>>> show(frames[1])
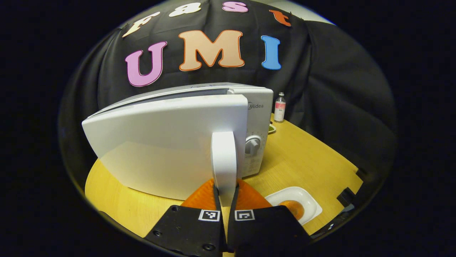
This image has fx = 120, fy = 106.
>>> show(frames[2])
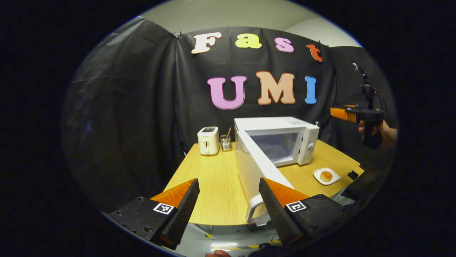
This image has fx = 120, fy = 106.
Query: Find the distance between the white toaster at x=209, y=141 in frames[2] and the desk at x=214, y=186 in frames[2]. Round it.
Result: Around 14 inches, point to point.
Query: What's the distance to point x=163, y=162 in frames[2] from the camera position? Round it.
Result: Point x=163, y=162 in frames[2] sits about 31 inches away.
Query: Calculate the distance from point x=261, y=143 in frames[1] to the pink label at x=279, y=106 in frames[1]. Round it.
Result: It comes to 17 inches.
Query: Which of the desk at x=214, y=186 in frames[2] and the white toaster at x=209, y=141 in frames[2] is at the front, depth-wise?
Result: Should be the desk.
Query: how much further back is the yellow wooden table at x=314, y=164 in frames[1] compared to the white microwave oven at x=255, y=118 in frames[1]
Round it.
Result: It's 4 inches deeper.
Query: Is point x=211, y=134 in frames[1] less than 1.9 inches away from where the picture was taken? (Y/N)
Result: N
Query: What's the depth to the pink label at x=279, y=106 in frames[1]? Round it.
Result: Depth: 22 inches.
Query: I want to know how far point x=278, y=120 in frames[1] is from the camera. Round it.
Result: Roughly 24 inches from the viewpoint.
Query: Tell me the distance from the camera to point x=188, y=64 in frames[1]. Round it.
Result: 19 inches, roughly.
